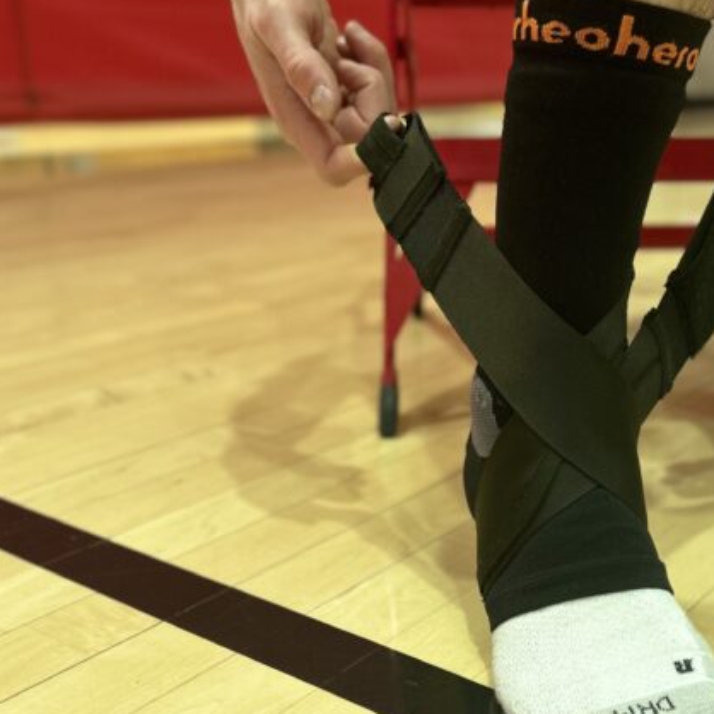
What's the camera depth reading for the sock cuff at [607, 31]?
0.696 meters

